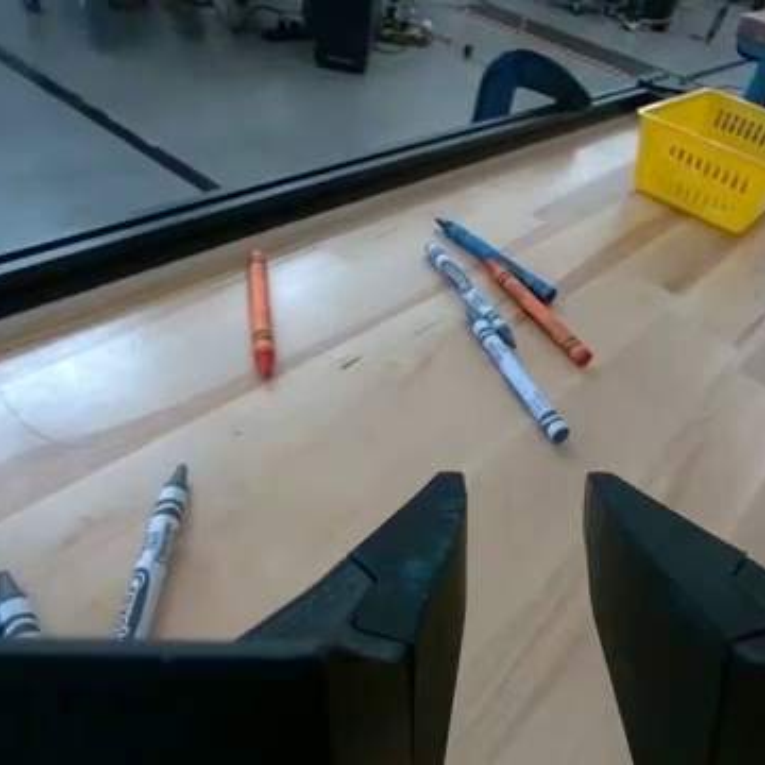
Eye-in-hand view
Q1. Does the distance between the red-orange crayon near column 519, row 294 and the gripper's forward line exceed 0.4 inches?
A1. Yes

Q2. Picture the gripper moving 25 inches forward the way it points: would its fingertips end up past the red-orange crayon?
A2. Yes

